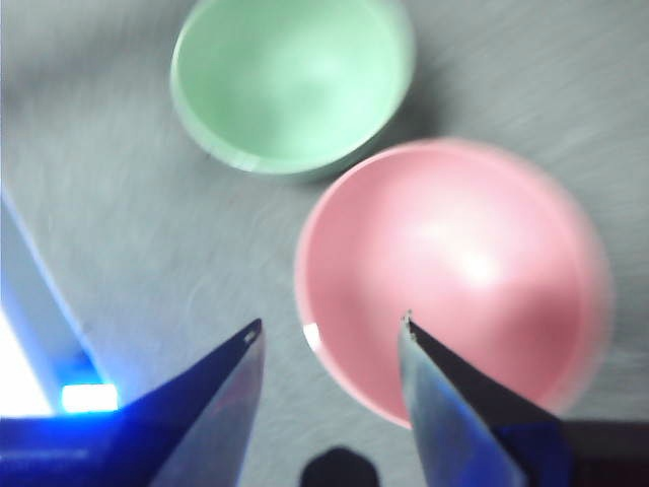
- What's the camera depth reading for the green bowl at (288, 77)?
[A] 527 mm
[B] 810 mm
[C] 343 mm
- [C] 343 mm
- What's the camera depth reading for pixel (334, 461)?
[A] 128 mm
[B] 295 mm
[C] 84 mm
[D] 194 mm
- [B] 295 mm
- What's the camera depth reading for the red bowl at (457, 274)?
[A] 300 mm
[B] 159 mm
- [A] 300 mm
- What's the camera depth reading for pixel (544, 309)?
[A] 253 mm
[B] 134 mm
- [A] 253 mm
- What's the camera depth reading for pixel (71, 395)?
[A] 521 mm
[B] 316 mm
[C] 191 mm
[D] 861 mm
- [B] 316 mm
